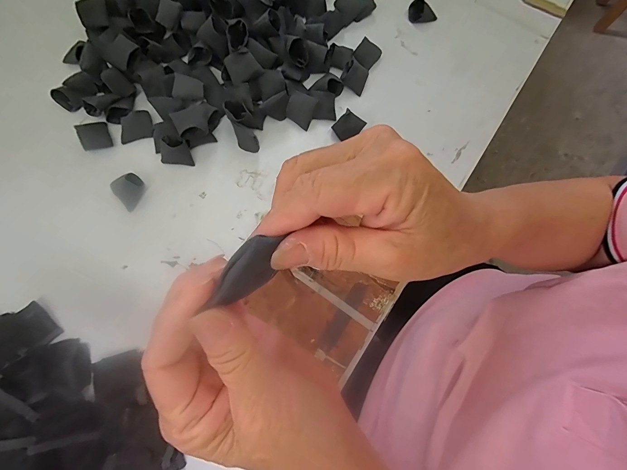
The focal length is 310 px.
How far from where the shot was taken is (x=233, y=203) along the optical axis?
1.313 feet

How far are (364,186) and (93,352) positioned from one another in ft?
1.22

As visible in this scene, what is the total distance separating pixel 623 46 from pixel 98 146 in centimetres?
219.3

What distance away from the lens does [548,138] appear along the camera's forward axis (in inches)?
51.43

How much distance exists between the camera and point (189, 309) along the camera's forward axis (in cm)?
12.0

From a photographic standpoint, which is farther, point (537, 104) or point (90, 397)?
point (537, 104)

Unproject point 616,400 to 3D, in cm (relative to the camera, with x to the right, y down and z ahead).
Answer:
(16.9, 9.2, 17.3)

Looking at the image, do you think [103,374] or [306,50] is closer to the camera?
[103,374]

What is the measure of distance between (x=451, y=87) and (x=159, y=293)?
49.1 centimetres

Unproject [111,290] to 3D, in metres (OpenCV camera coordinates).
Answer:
(-0.238, 0.065, 0.366)

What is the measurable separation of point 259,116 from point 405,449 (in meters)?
0.41

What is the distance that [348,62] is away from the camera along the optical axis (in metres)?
0.44

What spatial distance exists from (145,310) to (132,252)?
2.89 inches

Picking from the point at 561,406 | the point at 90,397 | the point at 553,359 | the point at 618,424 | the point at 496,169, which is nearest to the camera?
the point at 618,424

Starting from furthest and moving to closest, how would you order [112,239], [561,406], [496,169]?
[496,169], [112,239], [561,406]

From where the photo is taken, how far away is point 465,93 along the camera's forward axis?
1.516 feet

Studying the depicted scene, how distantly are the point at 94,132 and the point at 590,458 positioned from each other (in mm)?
565

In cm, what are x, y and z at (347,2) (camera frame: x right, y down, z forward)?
(5.2, -35.3, 47.2)

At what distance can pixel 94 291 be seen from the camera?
0.36 m

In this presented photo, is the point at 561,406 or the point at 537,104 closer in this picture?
the point at 561,406

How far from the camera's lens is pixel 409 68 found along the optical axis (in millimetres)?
469

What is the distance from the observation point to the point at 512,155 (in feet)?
4.25

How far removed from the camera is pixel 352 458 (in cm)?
16.5
